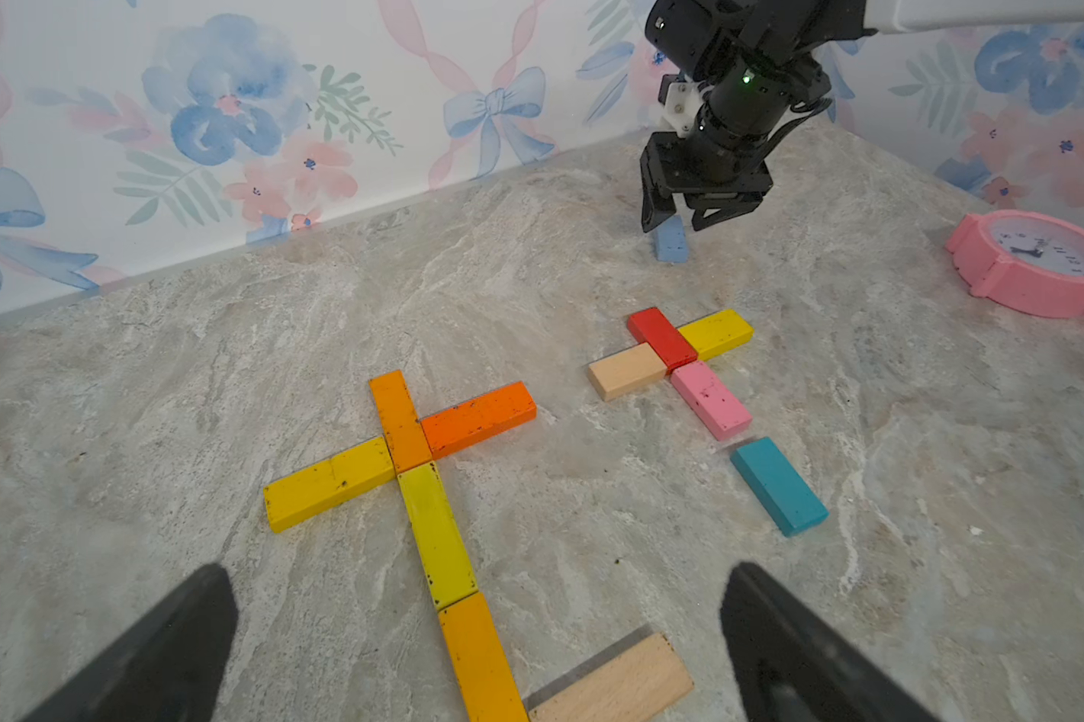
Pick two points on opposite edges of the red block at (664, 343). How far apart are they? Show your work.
True span ≈ 5.9 cm
Edge pixels: (637, 312), (683, 364)
Span in pixels = √((683 - 637)² + (364 - 312)²) = 69 px
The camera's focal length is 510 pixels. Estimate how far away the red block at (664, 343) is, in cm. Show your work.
Depth = focal length · true span / span in pixels = 510 · 5.9 / 69 = 43.6 cm
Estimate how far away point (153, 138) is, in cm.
51.4
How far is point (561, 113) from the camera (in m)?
0.69
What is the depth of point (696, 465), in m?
0.38
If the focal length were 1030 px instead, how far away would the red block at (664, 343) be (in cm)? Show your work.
Depth = focal length · true span / span in pixels = 1030 · 5.9 / 69 = 88.1 cm
